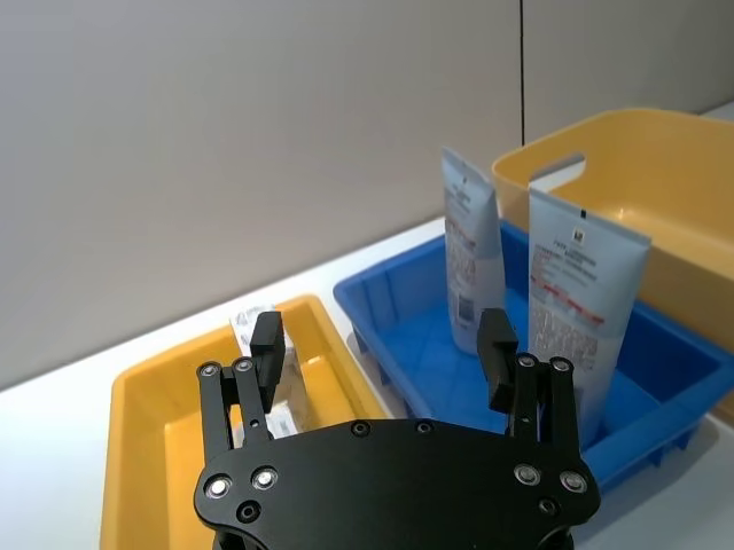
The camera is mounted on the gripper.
between pixel [67, 207] and pixel [310, 454] which is further from camera
Reply in plain English.
Answer:
Of the pair pixel [67, 207] and pixel [310, 454], the one farther out is pixel [67, 207].
Does pixel [661, 173] or pixel [533, 226] sit farther from the camera? Reply in plain English.
Answer:
Comparing pixel [533, 226] and pixel [661, 173], the more distant object is pixel [661, 173].
Guess how far pixel [440, 68] is from the lens. (in centimeters) Reply in plain English.
Answer:
Pixel [440, 68] is at a depth of 47.1 cm.
From where the camera is, is pixel [287, 108] the more distant one compared to pixel [360, 194]? Reply YES or NO.
Answer:
NO.
Estimate the real-world distance between pixel [287, 108] and pixel [360, 194]. (in centimeters) Reply in plain English.
Answer:
Pixel [287, 108] and pixel [360, 194] are 13.3 cm apart.
What distance separates pixel [661, 173] from pixel [533, 226] (centimeters)? Reply in plain English.
Answer:
Pixel [661, 173] and pixel [533, 226] are 31.9 cm apart.
